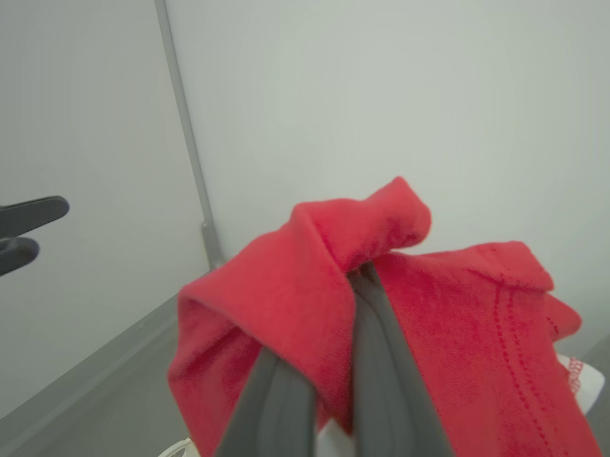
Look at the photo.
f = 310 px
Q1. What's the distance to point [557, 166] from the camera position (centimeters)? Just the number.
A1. 52.5

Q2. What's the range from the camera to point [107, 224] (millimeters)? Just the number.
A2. 775

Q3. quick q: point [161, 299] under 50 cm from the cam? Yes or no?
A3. no

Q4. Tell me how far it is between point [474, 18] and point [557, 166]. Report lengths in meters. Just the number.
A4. 0.284

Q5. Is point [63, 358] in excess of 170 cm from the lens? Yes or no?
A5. no

